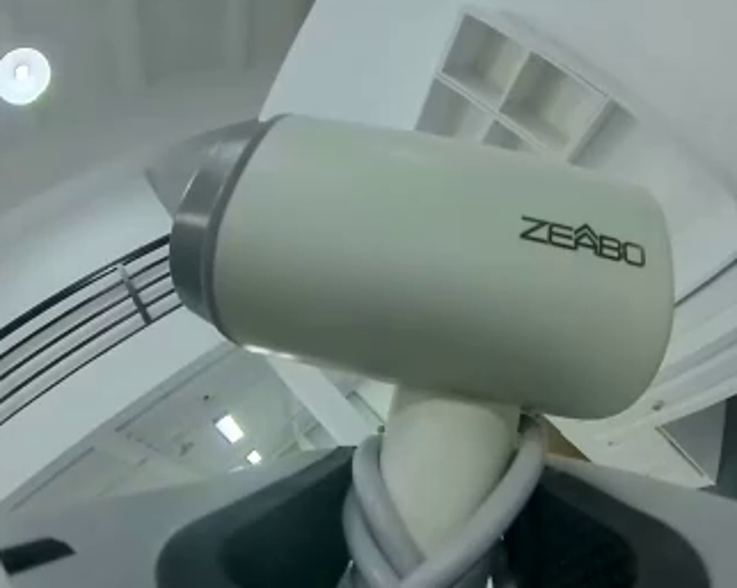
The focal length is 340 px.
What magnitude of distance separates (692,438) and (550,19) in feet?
5.530

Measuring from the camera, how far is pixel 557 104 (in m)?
1.151

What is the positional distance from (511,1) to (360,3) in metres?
0.930

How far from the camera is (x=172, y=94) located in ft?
13.349

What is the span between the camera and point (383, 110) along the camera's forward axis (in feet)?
6.054

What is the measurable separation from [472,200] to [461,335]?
0.106 feet

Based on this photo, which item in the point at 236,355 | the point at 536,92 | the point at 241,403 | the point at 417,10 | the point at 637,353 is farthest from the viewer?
the point at 241,403

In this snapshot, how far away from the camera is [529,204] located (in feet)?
0.250

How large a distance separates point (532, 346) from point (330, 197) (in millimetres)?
60

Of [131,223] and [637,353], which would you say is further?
[131,223]

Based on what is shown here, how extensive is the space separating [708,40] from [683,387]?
113.0cm

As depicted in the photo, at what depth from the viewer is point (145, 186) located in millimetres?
3873

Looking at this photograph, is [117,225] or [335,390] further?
[117,225]

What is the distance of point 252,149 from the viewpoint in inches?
3.51

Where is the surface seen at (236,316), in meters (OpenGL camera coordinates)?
(-0.035, -0.006, -0.092)

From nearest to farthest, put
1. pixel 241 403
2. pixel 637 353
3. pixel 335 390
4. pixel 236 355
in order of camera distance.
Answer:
pixel 637 353, pixel 335 390, pixel 236 355, pixel 241 403

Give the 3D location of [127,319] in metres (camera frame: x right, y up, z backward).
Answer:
(-2.167, -0.239, -2.865)

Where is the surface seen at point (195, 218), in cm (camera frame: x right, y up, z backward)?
(-4.6, 1.9, -8.8)

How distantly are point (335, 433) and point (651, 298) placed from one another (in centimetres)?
275.7

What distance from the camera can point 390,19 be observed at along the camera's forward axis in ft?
4.896

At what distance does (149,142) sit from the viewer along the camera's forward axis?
384.5cm

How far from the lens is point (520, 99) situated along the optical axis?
1.187 m

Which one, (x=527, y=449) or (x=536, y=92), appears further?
(x=536, y=92)
